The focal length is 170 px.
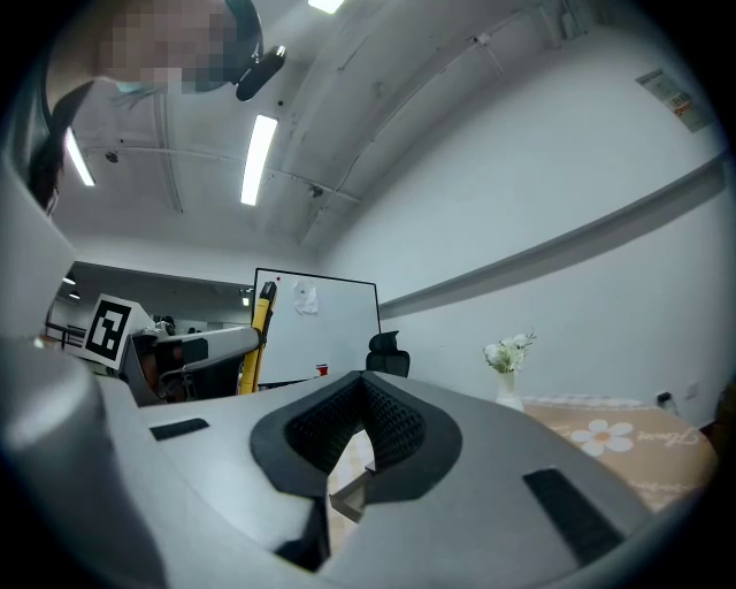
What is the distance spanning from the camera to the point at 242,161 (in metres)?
1.55

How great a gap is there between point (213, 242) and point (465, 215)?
368.0 centimetres

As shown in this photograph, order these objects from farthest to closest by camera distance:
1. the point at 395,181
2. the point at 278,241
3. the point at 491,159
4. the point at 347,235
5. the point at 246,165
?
the point at 278,241 > the point at 347,235 > the point at 395,181 > the point at 246,165 > the point at 491,159

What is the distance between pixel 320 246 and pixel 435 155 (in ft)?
8.93

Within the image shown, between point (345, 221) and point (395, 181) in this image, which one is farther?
point (345, 221)

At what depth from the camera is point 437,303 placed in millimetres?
1445

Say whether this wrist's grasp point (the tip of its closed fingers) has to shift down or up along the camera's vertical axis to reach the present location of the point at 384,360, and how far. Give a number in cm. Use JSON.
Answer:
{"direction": "down", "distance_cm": 48.3}

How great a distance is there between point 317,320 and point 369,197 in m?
1.79

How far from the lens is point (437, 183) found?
1352 mm

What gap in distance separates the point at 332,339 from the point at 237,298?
17.542 ft

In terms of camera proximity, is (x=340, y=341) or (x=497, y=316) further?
(x=340, y=341)

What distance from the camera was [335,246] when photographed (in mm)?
2915

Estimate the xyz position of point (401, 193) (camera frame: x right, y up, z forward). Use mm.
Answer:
(403, 1037, 1717)

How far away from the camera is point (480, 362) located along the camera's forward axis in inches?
42.58

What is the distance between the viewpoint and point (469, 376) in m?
1.12

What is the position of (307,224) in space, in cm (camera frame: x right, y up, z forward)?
(-105.0, 119.4, 300.4)

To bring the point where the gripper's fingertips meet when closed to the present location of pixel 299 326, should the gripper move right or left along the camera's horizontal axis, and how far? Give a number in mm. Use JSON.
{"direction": "left", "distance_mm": 515}

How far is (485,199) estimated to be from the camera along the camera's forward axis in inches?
39.54

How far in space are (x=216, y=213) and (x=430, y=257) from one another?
12.026 feet

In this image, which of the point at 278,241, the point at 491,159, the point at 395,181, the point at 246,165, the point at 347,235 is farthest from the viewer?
the point at 278,241

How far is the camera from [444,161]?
1285 mm

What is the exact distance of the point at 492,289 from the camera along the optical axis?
1.08m

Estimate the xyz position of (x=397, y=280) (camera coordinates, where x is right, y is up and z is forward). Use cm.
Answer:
(32.1, 9.4, 168.8)

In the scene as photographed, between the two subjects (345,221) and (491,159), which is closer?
(491,159)

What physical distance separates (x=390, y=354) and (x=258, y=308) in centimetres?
117.3

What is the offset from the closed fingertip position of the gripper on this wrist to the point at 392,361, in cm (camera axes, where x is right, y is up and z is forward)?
(20.7, -46.2, 106.9)

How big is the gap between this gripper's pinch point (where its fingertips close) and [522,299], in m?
1.31
